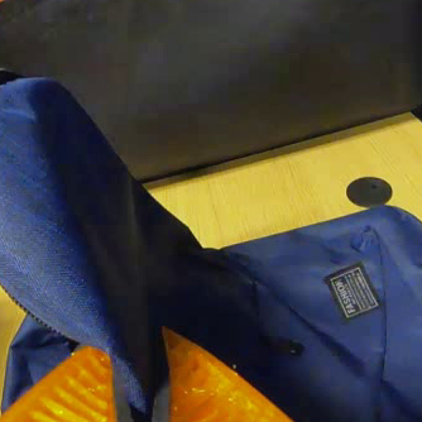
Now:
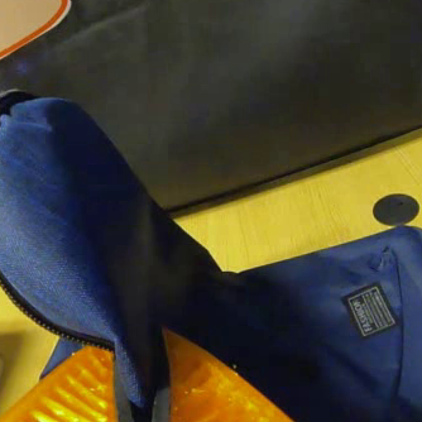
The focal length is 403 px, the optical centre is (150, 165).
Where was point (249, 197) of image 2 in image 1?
[221, 172]
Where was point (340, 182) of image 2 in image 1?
[313, 163]
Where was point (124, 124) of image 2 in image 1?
[100, 90]
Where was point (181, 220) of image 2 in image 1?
[155, 192]
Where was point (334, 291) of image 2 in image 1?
[315, 270]
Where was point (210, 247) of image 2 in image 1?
[185, 221]
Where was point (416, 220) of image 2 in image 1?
[391, 202]
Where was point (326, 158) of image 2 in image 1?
[299, 139]
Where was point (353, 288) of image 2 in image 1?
[335, 268]
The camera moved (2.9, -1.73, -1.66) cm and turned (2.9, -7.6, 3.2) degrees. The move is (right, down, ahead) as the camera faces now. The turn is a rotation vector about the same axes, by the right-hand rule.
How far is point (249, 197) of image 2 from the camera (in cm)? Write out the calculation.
In image 1: (221, 172)
Lens distortion: too large to triangulate
Depth ≈ 52.6 cm
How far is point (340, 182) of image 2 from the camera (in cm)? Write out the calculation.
In image 1: (313, 163)
Lens distortion: too large to triangulate
Depth ≈ 47.0 cm
